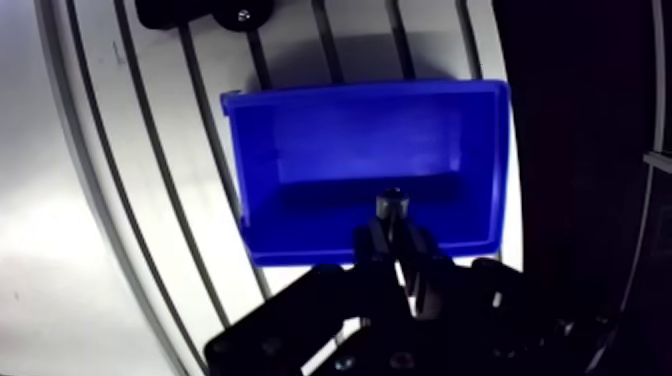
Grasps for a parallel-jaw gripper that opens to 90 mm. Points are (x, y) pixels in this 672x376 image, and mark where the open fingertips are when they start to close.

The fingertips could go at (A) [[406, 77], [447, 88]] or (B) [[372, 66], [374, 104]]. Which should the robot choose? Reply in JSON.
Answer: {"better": "B", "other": "too_narrow"}

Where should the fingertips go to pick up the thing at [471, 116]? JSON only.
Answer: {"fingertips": [[359, 61], [363, 111]]}

